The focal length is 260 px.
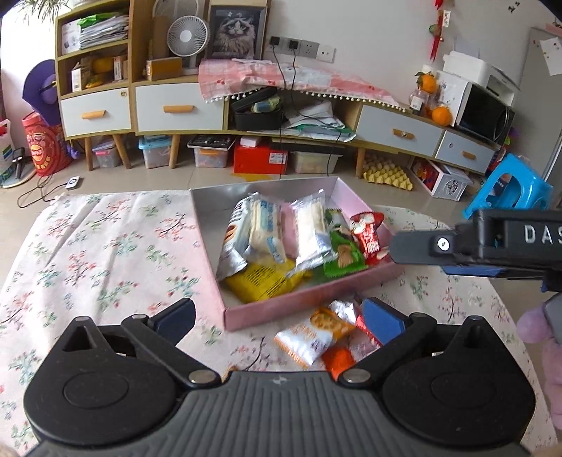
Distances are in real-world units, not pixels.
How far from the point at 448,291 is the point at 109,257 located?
48.5 cm

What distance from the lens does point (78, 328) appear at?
0.235ft

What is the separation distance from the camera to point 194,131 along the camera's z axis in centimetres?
95.1

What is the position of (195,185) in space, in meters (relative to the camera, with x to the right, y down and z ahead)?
(-0.337, -0.217, 1.005)

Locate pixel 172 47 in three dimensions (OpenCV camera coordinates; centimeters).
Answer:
(-42.8, -77.4, 78.5)

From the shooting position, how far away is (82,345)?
0.070m

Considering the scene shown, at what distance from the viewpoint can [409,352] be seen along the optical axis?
69 millimetres

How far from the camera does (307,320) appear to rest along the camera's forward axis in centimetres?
26.3

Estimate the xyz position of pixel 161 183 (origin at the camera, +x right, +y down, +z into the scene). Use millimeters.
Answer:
(-483, -230, 990)

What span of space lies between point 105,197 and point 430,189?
57.70 inches

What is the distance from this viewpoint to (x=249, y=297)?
0.877 ft

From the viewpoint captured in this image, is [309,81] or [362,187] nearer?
[309,81]

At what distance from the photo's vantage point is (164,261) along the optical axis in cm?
30.4

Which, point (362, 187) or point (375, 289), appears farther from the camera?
point (362, 187)

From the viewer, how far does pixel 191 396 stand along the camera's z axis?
52 millimetres

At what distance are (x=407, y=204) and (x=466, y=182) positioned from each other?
0.495 m

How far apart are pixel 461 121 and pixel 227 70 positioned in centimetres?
108.7

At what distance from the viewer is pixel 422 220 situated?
1.530 feet

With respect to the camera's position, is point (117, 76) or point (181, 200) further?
point (117, 76)

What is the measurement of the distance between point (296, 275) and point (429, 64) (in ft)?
4.744

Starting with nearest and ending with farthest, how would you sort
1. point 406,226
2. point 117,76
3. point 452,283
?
point 452,283 < point 406,226 < point 117,76

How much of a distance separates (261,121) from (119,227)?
2.533 ft

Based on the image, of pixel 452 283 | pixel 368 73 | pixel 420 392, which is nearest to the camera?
pixel 420 392
